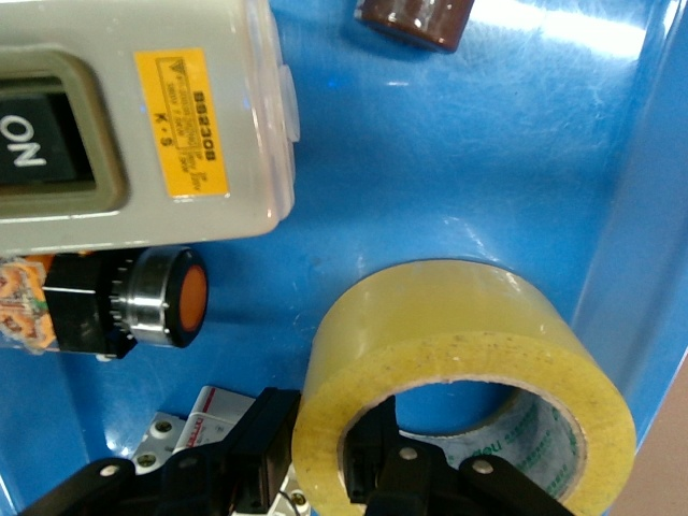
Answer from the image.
Prompt: Which one is closer to the lens, the yellow label near (x=183, y=124) or pixel (x=94, y=321), in this image?
Response: The yellow label near (x=183, y=124) sits closer.

Prompt: From where this photo was taken, how far away is the tape near (x=461, y=366)?
Response: Depth: 4.6 inches.

Prompt: From this vantage point, how far off is pixel (x=514, y=350)?
Response: 4.5 inches.

